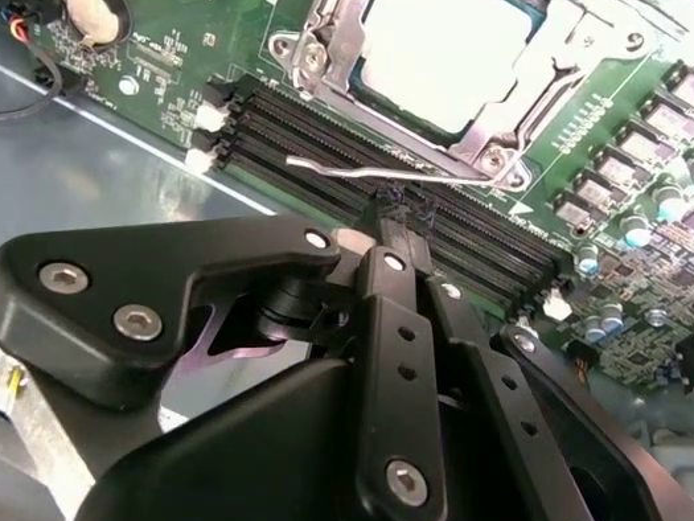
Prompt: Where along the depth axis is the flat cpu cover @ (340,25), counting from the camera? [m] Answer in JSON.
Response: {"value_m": 0.163}

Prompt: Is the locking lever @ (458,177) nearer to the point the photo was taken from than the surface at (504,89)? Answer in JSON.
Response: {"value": false}

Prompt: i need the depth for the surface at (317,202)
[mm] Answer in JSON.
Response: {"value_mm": 216}

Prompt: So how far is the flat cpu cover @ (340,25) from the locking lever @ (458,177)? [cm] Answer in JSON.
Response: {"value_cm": 6.6}

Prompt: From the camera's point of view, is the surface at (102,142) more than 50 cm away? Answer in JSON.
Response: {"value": false}

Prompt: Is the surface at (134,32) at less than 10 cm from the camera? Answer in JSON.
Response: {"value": false}

